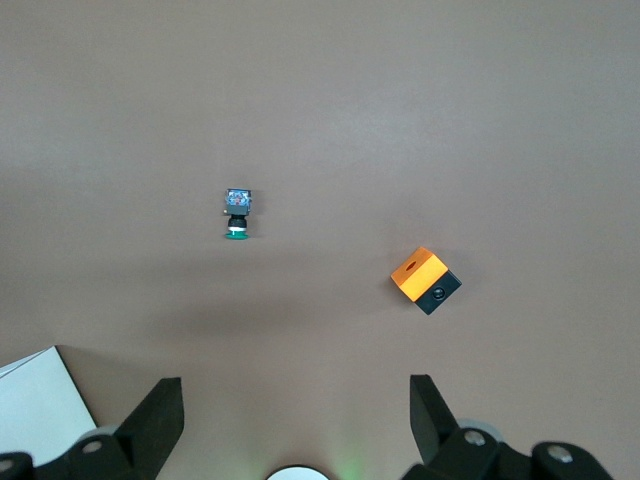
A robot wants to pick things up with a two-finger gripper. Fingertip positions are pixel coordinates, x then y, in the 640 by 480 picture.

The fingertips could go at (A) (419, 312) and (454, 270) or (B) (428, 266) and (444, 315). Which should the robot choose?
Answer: A

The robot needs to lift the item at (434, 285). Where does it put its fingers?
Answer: [[408, 301], [447, 263]]

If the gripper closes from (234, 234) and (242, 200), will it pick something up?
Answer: No

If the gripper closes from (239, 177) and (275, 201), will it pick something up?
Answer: No

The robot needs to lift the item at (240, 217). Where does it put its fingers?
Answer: [[223, 213], [256, 215]]

